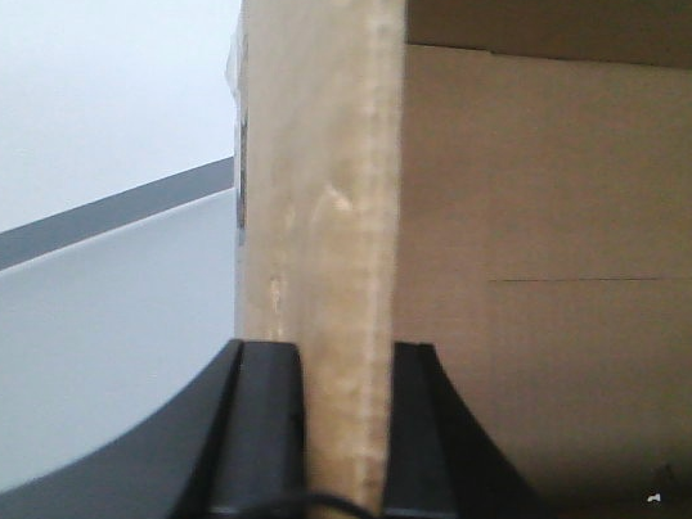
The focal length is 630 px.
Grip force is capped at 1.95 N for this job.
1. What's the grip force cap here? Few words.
1.95 N max
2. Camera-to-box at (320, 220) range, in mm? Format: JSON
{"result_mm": 92}
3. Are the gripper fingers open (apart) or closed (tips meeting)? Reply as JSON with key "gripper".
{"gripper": "open"}
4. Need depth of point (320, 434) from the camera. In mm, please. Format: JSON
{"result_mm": 87}
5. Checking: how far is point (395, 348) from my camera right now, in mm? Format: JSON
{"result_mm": 104}
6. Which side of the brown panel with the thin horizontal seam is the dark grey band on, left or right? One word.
Left
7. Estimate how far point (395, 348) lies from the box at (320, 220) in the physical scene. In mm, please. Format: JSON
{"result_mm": 26}
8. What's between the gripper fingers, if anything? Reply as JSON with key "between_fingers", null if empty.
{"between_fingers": "upright tan strip with a shiny surface"}
